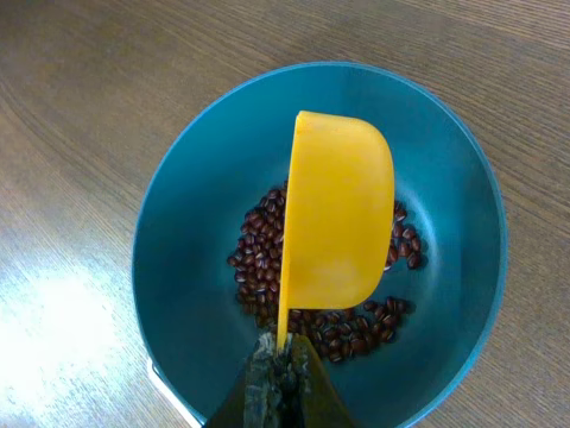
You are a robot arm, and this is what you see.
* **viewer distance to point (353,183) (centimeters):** 10.0
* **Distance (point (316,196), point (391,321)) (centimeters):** 12.6
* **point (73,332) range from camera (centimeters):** 33.0
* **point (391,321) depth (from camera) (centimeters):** 19.8
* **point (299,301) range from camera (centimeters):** 10.2
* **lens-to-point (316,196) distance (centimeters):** 9.8
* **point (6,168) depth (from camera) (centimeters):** 42.8
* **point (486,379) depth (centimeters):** 21.1
